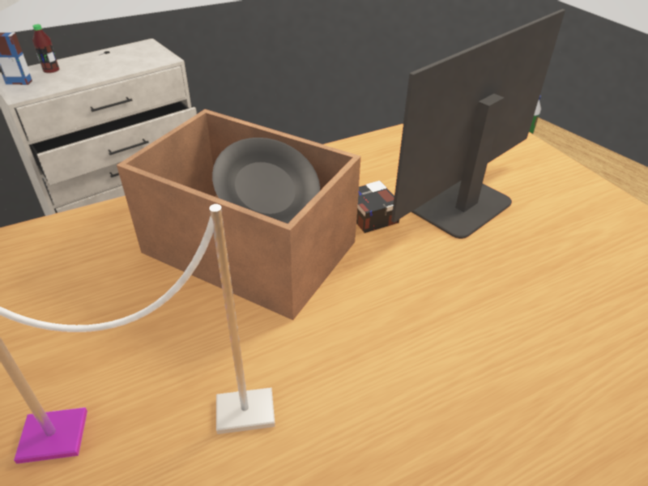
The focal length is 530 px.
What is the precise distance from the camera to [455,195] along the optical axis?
1298 millimetres

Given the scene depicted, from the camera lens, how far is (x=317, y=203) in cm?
92.0

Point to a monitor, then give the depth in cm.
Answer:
(467,125), 110.6 cm

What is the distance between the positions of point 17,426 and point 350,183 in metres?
0.692

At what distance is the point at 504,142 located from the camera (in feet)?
4.176

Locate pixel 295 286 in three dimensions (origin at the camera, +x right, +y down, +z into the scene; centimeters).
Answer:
(-5.2, 7.8, 95.6)

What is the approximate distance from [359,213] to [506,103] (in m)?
0.405

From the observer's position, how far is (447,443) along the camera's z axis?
0.821 m

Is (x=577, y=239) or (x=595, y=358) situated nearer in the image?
(x=595, y=358)

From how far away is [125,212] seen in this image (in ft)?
4.080

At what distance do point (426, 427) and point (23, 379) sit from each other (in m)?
0.589

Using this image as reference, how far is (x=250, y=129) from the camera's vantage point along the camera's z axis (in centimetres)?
111.9

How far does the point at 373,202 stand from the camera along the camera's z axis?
46.83 inches

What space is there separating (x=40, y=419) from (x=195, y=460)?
23.1 centimetres

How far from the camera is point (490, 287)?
1076 millimetres

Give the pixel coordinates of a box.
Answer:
(374, 207)

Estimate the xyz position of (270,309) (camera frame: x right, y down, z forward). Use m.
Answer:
(-0.101, 0.128, 1.020)

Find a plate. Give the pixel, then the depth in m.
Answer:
(265,177), 1.035 m

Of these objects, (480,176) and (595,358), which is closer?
(595,358)

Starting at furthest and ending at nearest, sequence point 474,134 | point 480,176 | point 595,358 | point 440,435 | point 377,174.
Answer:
1. point 377,174
2. point 480,176
3. point 474,134
4. point 595,358
5. point 440,435
